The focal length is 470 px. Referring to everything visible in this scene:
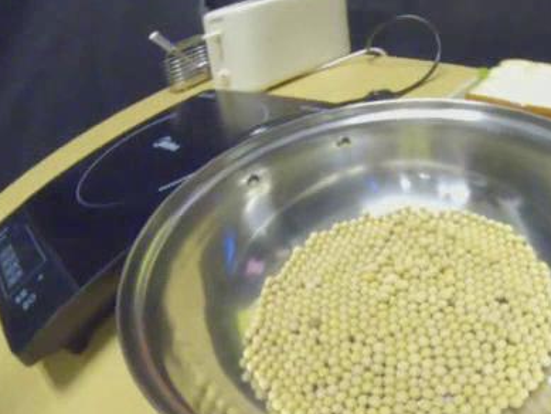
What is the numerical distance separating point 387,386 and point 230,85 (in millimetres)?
564

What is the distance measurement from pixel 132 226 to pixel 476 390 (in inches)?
10.81

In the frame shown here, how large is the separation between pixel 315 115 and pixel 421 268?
0.468ft

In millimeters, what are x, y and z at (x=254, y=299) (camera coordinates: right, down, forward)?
(-14, 61, 273)

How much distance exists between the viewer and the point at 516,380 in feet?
0.558

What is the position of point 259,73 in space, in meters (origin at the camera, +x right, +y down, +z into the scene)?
(-0.042, -0.215, 0.643)

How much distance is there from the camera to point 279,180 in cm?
31.3

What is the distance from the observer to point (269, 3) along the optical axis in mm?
593

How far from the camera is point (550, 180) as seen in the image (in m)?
0.233

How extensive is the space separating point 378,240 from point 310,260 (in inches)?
1.77

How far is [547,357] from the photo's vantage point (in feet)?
0.563

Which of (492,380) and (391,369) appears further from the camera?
(391,369)

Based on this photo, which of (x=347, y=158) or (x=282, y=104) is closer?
(x=347, y=158)

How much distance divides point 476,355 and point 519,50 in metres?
0.628

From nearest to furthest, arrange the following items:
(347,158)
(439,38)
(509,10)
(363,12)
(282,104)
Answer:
(347,158) < (282,104) < (509,10) < (439,38) < (363,12)

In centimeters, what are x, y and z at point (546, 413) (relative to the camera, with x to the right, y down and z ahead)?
(10.5, 9.6, 14.2)

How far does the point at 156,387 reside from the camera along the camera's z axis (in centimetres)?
18.1

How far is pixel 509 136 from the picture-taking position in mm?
259

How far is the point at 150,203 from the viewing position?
361mm

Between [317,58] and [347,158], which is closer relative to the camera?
[347,158]

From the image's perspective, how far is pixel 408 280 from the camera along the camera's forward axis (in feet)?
0.806

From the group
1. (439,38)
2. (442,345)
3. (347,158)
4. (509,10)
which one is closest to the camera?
(442,345)

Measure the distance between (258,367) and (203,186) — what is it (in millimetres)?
133
